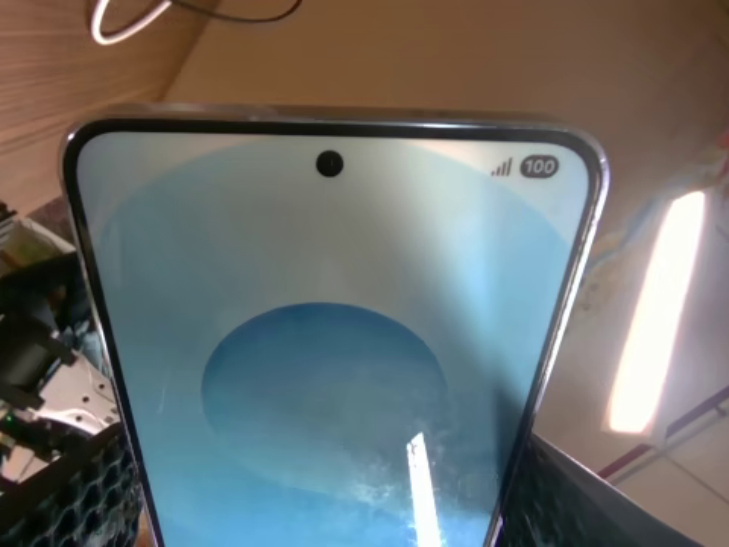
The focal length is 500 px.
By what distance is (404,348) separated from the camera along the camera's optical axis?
0.265 ft

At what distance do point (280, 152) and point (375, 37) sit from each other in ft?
2.654

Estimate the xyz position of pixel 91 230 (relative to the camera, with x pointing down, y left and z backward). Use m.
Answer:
(-0.006, 0.040, -0.069)

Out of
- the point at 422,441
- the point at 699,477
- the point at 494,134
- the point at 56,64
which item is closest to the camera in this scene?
the point at 494,134

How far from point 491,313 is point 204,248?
0.045m

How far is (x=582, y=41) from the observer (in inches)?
30.79

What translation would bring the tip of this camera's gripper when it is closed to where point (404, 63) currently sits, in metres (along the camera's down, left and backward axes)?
(-0.374, -0.072, -0.708)

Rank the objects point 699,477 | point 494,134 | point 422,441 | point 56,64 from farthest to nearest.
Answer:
point 699,477, point 56,64, point 422,441, point 494,134

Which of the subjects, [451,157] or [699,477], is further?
[699,477]

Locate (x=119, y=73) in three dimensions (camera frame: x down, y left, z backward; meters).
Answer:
(-0.247, 0.304, -0.586)

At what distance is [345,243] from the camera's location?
2.83 inches

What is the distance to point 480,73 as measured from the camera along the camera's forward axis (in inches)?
31.76

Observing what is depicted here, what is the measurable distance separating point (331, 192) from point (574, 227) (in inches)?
1.36

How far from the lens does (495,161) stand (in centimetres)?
6.7

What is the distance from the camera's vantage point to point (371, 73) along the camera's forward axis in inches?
32.00

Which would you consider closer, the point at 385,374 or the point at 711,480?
the point at 385,374

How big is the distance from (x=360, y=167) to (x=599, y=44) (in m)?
0.871

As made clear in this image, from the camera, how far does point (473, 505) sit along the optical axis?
0.096 m

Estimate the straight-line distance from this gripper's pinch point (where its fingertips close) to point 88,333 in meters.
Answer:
0.450

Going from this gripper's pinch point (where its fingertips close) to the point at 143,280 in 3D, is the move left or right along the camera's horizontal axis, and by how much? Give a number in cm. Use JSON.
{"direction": "left", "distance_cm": 2.6}

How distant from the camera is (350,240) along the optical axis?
0.072 m

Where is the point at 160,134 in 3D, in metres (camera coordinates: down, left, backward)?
(-0.019, 0.027, -0.064)

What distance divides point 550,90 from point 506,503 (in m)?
0.840

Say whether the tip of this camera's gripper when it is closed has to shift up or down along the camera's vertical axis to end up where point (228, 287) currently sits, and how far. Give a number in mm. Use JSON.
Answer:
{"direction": "up", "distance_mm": 32}

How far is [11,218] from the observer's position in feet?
1.729

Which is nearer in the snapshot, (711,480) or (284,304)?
(284,304)

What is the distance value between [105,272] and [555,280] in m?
0.068
